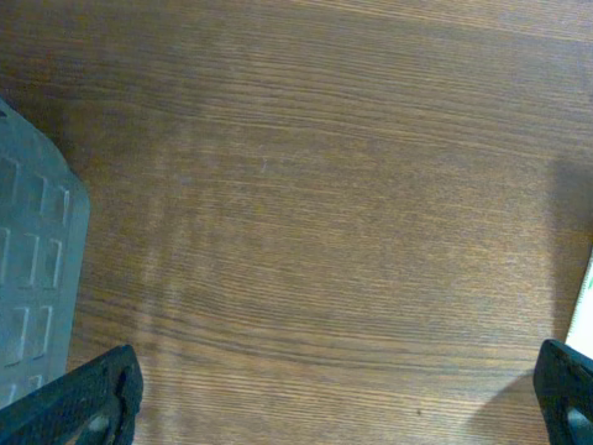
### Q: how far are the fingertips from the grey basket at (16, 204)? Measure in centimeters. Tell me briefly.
The gap is 19.8 cm.

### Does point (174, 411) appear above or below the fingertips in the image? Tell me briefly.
Point (174, 411) appears below the fingertips in the image.

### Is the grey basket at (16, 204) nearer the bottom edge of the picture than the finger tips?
No.

